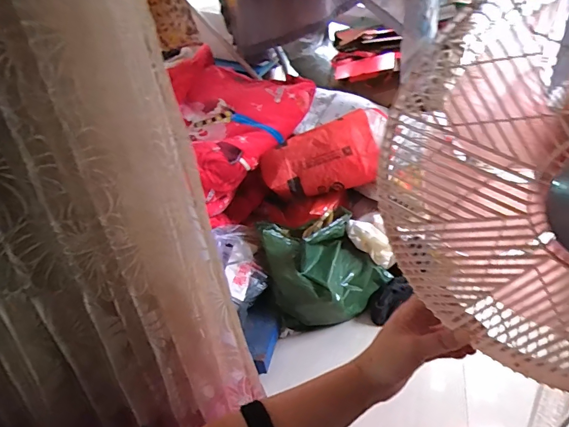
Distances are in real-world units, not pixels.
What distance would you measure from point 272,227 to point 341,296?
0.309 m

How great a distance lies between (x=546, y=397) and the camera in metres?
0.569

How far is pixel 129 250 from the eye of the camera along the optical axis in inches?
21.34

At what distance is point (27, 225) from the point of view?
536 millimetres

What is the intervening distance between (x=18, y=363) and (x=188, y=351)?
0.256 metres

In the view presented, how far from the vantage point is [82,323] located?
0.624 metres

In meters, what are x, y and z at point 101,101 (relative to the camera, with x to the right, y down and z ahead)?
(-0.213, -0.130, 0.465)

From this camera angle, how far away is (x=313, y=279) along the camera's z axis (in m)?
1.098

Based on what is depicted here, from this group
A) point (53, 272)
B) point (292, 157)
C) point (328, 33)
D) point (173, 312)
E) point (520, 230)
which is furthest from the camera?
point (328, 33)

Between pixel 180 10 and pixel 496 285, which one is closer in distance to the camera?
pixel 496 285

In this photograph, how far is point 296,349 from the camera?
3.973 ft

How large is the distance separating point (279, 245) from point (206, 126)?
0.462 meters

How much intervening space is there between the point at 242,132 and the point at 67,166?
2.687 ft

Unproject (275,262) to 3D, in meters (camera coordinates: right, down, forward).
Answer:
(-0.027, 0.145, 1.195)

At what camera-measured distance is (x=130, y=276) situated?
1.787ft

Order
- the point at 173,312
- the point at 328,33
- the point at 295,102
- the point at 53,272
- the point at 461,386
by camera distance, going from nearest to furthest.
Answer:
the point at 53,272
the point at 173,312
the point at 461,386
the point at 295,102
the point at 328,33

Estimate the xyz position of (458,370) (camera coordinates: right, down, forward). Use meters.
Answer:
(0.437, 0.394, 1.011)

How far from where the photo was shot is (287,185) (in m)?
1.301

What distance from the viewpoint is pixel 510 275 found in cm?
34.7

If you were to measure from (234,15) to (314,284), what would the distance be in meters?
1.279

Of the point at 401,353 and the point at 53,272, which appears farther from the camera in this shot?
the point at 53,272

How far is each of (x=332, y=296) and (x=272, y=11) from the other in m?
1.340

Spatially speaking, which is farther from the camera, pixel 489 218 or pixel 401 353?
pixel 401 353
